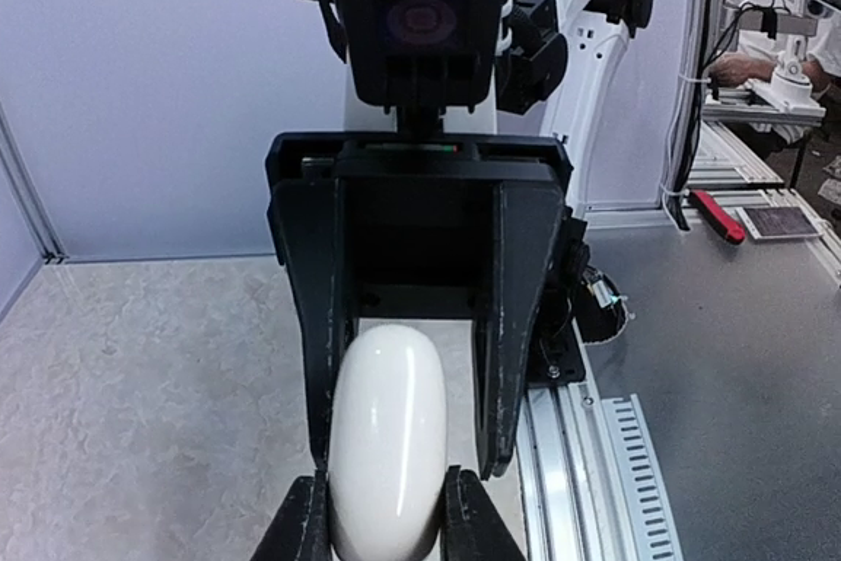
<question>Please report the distance between the lens and the white case at (386, 458).
[1] 13 cm [2] 8 cm [3] 19 cm [4] 30 cm</question>
<answer>2</answer>
